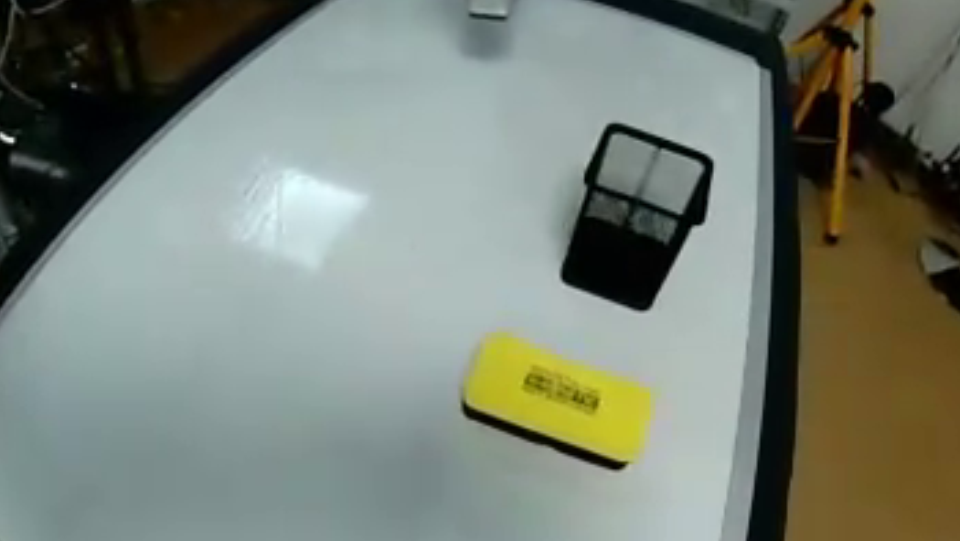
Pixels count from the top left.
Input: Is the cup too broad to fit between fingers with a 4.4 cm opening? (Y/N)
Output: Y
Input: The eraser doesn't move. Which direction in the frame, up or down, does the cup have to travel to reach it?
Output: down
